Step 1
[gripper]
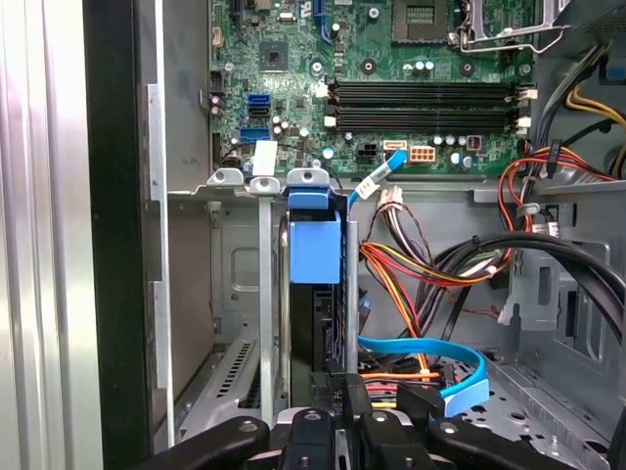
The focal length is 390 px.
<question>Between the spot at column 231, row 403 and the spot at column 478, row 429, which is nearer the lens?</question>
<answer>the spot at column 478, row 429</answer>
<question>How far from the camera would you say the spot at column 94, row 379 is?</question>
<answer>336 mm</answer>
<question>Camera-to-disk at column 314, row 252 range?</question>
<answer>164 mm</answer>
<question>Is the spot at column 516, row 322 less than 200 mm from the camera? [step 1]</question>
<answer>nope</answer>
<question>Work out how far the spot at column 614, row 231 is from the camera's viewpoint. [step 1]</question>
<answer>214 mm</answer>
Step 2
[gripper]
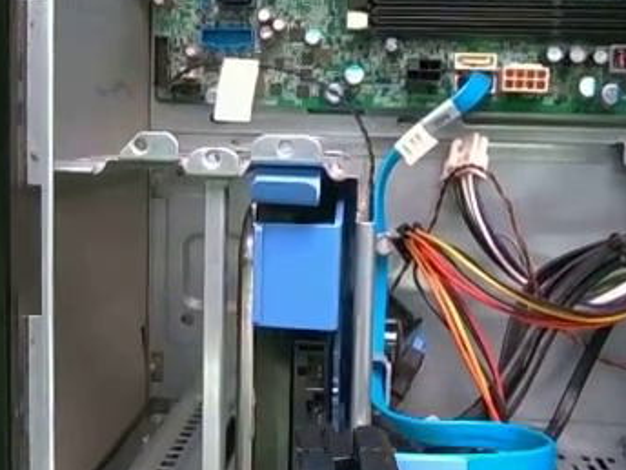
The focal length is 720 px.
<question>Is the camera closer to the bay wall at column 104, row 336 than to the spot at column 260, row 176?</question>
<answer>nope</answer>
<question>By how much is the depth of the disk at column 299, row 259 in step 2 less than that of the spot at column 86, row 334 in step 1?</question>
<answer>152 mm</answer>
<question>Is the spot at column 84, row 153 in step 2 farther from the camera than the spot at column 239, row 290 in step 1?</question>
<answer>nope</answer>
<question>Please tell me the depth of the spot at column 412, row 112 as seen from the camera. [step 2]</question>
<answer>317 mm</answer>
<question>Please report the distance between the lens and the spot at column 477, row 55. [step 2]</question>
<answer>297 mm</answer>
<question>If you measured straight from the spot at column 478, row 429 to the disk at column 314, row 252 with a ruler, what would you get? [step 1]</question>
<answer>88 mm</answer>
